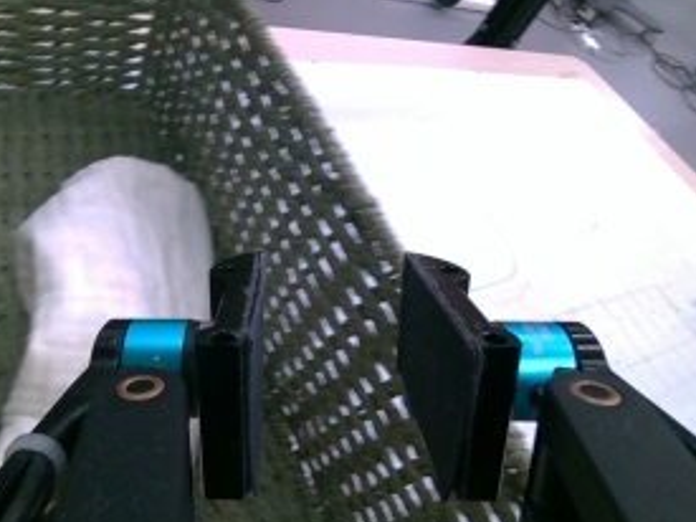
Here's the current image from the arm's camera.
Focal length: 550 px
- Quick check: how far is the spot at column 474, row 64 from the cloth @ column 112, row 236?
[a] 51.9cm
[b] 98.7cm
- a
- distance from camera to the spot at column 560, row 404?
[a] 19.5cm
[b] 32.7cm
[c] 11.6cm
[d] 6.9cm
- d
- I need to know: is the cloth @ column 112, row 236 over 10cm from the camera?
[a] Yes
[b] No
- a
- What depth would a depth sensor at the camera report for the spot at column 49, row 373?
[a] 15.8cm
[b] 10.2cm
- a
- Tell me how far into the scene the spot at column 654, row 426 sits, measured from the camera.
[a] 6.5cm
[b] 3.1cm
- a
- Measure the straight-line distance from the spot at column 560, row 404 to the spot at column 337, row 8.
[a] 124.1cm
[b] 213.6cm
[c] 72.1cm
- b
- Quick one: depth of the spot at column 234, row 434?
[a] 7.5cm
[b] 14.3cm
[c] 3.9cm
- a
